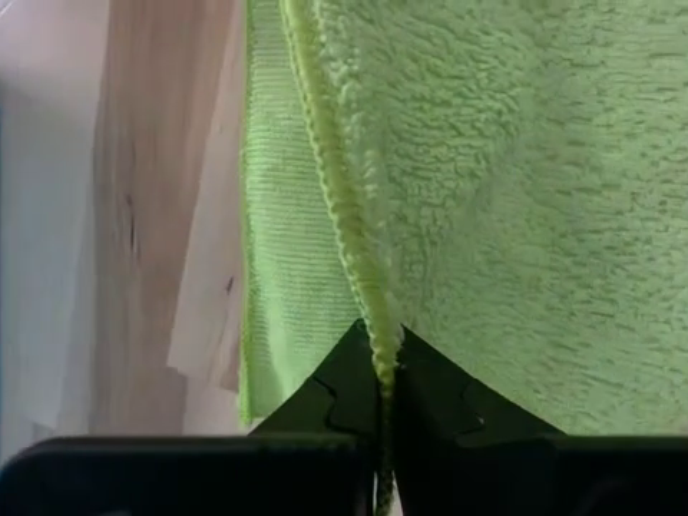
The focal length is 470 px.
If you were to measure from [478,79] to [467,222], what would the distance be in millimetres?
40

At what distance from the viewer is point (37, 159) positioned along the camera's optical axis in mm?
176

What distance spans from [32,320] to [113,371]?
41 millimetres

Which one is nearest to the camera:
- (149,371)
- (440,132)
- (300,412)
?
(300,412)

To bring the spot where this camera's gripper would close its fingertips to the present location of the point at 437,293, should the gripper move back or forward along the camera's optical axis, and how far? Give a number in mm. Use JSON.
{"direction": "forward", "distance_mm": 29}

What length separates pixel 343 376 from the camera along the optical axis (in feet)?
0.24

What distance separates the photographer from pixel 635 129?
128 millimetres

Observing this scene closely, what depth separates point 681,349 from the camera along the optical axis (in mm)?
135

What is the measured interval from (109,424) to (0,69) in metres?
0.14

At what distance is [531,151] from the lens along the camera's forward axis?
0.13 m

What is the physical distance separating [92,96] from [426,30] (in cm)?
12.0

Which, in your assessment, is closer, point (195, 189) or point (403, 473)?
point (403, 473)

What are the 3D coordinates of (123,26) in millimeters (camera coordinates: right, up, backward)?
(-76, 80, -160)

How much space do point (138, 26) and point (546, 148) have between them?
0.14 meters

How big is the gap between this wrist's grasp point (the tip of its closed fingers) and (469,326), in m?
0.04

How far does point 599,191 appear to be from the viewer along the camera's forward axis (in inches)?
5.16

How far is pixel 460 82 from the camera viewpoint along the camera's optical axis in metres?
0.13

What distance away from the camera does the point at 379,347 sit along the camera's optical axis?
0.09 meters

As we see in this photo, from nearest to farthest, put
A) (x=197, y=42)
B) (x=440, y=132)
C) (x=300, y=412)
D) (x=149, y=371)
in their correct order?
(x=300, y=412), (x=440, y=132), (x=197, y=42), (x=149, y=371)

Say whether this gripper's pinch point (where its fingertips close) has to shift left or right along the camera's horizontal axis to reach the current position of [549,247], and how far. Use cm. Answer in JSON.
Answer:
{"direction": "right", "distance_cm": 5.1}

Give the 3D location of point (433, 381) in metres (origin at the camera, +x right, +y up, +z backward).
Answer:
(0.014, -0.020, -0.073)

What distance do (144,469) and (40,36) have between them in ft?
0.62

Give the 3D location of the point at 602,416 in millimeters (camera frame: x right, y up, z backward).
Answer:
(79, -49, -141)

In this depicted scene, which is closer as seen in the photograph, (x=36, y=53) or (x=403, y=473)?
(x=403, y=473)

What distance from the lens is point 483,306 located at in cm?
14.1

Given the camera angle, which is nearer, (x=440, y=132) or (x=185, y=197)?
(x=440, y=132)

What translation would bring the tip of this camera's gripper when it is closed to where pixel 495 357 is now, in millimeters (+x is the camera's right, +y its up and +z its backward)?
(37, -11, -34)
